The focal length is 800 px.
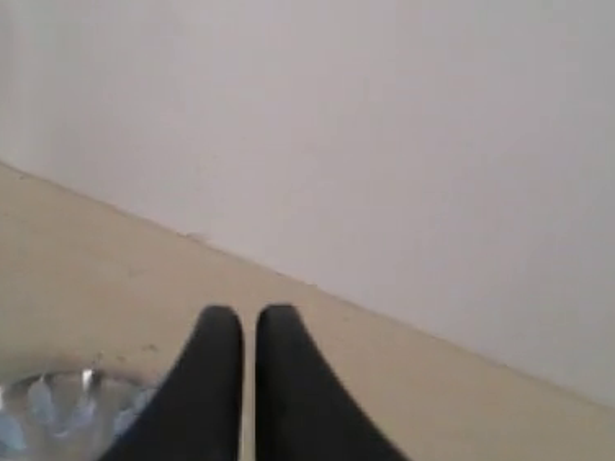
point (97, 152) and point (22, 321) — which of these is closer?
point (22, 321)

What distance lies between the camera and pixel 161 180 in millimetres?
677

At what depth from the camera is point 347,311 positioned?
27.21 inches

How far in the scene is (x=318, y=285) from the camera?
0.70 meters

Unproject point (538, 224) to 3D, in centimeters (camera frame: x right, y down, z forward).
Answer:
(16.7, -0.5, 59.8)

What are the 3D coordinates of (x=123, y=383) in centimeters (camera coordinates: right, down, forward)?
(-12.5, 10.3, 55.6)

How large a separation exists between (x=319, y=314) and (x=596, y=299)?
0.21m

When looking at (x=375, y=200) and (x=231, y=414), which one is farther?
(x=375, y=200)

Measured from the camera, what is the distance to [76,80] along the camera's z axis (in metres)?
0.64

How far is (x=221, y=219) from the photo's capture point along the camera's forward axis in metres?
0.69

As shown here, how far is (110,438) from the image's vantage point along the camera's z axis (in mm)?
535

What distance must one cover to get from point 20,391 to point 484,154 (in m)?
0.35

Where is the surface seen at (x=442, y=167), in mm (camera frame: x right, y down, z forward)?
(98, -46, 592)

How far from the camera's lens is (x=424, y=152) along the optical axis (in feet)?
1.93

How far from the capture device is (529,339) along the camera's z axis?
2.178ft

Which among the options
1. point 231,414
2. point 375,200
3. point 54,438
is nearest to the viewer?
point 231,414

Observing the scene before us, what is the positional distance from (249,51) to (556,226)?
0.836 feet

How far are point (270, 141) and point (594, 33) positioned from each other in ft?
0.80

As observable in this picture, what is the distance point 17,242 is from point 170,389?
23.86 inches

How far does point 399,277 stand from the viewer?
664 mm

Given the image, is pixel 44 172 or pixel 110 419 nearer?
pixel 110 419

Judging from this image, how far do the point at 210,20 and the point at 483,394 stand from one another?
0.36 meters

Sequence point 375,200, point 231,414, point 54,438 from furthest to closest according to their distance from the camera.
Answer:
point 375,200 > point 54,438 > point 231,414
